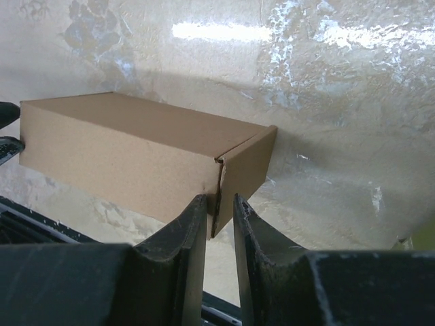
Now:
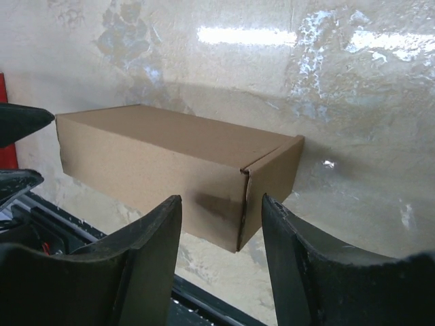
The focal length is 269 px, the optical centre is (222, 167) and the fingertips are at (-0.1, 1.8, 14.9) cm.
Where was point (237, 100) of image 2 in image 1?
[211, 91]
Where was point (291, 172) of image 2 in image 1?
[264, 161]
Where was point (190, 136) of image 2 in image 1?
[164, 127]
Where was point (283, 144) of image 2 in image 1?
[257, 133]
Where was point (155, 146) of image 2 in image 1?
[128, 135]
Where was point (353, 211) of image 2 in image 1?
[326, 195]
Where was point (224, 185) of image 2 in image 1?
[198, 173]
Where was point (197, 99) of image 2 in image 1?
[171, 91]
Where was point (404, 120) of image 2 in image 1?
[369, 105]
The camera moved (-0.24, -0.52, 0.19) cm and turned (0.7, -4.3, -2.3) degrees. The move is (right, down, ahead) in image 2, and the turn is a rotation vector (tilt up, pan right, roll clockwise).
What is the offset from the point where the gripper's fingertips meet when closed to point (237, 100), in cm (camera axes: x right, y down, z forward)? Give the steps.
Same point in image 1: (211, 91)
Lens distortion: small
Corrected for the turn = (211, 91) rotated by (-0.7, 4.3, 2.3) degrees = (234, 95)
Parallax in y = 95 − 100 = -5 px, too small to triangulate
Estimated depth ≈ 22.8 cm
Right of the camera = (x − centre x) × depth ÷ focal length = (237 − 222) × 22.8 ÷ 269 = 1.3 cm
Down from the camera = (y − centre y) × depth ÷ focal length = (100 − 167) × 22.8 ÷ 269 = -5.7 cm
From the fingertips = (right, down, depth) − fingertips = (1.3, -5.7, 22.8) − (-0.1, 1.8, 14.9) = (1.4, -7.5, 7.9) cm
If I closed now, would that point be between the fingertips? no
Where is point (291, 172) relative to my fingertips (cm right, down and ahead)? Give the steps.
Same point in image 1: (264, 161)
Lens distortion: small
Corrected for the turn = (264, 161) rotated by (-0.7, 4.3, 2.3) degrees = (285, 166)
Parallax in x = 285 − 291 = -6 px, too small to triangulate
Estimated depth ≈ 20.1 cm
Right of the camera = (x − centre x) × depth ÷ focal length = (291 − 222) × 20.1 ÷ 269 = 5.2 cm
Down from the camera = (y − centre y) × depth ÷ focal length = (172 − 167) × 20.1 ÷ 269 = 0.4 cm
From the fingertips = (right, down, depth) − fingertips = (5.2, 0.4, 20.1) − (-0.1, 1.8, 14.9) = (5.3, -1.4, 5.2) cm
If I closed now, would that point be between the fingertips? no
